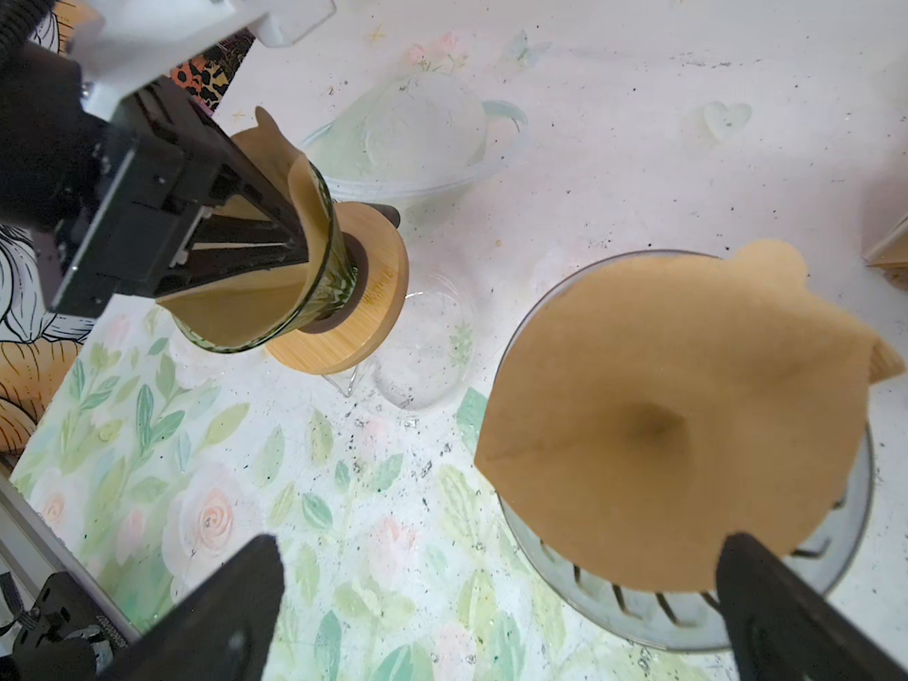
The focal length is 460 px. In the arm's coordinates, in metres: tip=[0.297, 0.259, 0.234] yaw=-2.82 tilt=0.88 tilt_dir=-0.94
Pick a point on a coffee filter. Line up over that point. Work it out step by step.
Coffee filter: at (305, 199)
Where the gripper would land: (546, 537)
Offset right in the image ≈ -0.098 m
Offset up in the image ≈ 0.120 m
Image right, in the arm's axes = (cos(yaw), sin(yaw)) = (cos(-2.82), sin(-2.82)) = (-0.949, -0.316)
Image up, in the arm's axes = (-sin(yaw), cos(yaw)) = (0.316, -0.949)
Move = offset right × image right + offset up × image up = -0.098 × (-0.949, -0.316) + 0.120 × (0.316, -0.949) = (0.131, -0.083) m
Target = tip + move = (0.297, 0.259) + (0.131, -0.083) = (0.428, 0.176) m
Distance to move = √(0.131² + (-0.083)²) = 0.155 m
Lined up already (within 0.02 m)? 0.155 ≥ 0.02, so no
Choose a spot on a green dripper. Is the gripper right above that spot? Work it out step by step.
Green dripper: at (328, 284)
Where the gripper would land: (546, 537)
Offset right in the image ≈ -0.110 m
Offset up in the image ≈ 0.098 m
Image right, in the arm's axes = (cos(yaw), sin(yaw)) = (cos(-2.82), sin(-2.82)) = (-0.949, -0.316)
Image up, in the arm's axes = (-sin(yaw), cos(yaw)) = (0.316, -0.949)
Move = offset right × image right + offset up × image up = -0.110 × (-0.949, -0.316) + 0.098 × (0.316, -0.949) = (0.135, -0.058) m
Target = tip + move = (0.297, 0.259) + (0.135, -0.058) = (0.432, 0.201) m
Distance to move = √(0.135² + (-0.058)²) = 0.147 m
Lined up (within 0.02 m)? 0.147 ≥ 0.02, so no
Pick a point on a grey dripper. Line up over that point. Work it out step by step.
Grey dripper: at (846, 546)
Where the gripper would land: (546, 537)
Offset right in the image ≈ 0.077 m
Offset up in the image ≈ -0.002 m
Image right, in the arm's axes = (cos(yaw), sin(yaw)) = (cos(-2.82), sin(-2.82)) = (-0.949, -0.316)
Image up, in the arm's axes = (-sin(yaw), cos(yaw)) = (0.316, -0.949)
Move = offset right × image right + offset up × image up = 0.077 × (-0.949, -0.316) + (-0.002) × (0.316, -0.949) = (-0.074, -0.022) m
Target = tip + move = (0.297, 0.259) + (-0.074, -0.022) = (0.223, 0.237) m
Distance to move = √((-0.074)² + (-0.022)²) = 0.077 m
Lined up already (within 0.02 m)? 0.077 ≥ 0.02, so no
